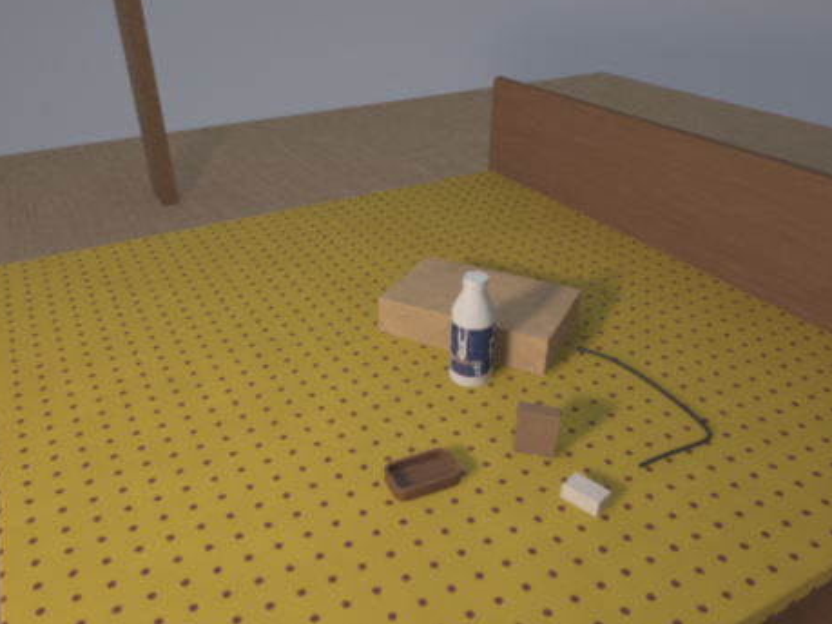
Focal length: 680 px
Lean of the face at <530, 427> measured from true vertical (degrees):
0
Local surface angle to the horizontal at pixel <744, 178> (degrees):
90
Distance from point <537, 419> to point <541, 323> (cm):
20.1
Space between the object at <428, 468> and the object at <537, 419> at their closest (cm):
7.4
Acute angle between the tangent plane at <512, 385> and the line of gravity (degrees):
90
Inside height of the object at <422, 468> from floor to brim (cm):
1.1
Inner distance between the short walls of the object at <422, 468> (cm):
7.0
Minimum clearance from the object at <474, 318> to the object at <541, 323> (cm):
1.4
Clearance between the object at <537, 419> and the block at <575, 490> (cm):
4.2
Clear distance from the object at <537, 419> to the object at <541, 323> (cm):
14.0
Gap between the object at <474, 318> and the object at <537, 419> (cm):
11.4
